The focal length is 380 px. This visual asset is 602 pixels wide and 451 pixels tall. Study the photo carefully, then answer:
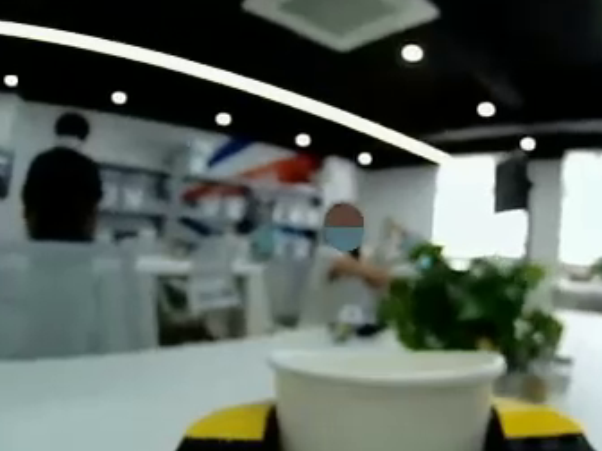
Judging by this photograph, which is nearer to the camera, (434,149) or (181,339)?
(181,339)

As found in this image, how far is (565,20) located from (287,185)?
186.28 inches

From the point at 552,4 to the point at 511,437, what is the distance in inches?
116.99

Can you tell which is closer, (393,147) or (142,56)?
(142,56)

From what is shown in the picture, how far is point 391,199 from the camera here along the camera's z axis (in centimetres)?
651.1

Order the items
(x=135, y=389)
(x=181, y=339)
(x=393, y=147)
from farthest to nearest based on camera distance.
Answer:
(x=393, y=147) → (x=181, y=339) → (x=135, y=389)

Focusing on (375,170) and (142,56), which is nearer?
(142,56)

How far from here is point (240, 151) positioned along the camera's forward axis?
5.740m

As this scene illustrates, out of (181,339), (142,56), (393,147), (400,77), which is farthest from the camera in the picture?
(393,147)

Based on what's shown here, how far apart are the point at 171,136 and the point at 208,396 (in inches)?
196.48

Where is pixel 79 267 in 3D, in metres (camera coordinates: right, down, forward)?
(-0.557, 0.094, 0.832)

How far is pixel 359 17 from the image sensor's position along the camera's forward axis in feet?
7.318

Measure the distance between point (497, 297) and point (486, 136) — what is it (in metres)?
5.021

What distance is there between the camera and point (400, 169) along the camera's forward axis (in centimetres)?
646.6

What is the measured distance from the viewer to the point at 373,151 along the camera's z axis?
6.633 meters

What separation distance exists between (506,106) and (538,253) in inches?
84.84

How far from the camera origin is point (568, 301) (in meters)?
2.648

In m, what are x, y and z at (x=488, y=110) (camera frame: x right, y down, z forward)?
(2.216, -1.443, 4.092)

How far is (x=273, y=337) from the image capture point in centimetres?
111.5

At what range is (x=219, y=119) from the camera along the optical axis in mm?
5524

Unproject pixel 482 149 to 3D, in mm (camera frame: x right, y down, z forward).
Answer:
(2765, -1214, 5347)

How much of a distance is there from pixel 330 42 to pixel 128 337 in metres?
2.487

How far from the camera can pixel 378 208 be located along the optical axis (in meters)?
6.674
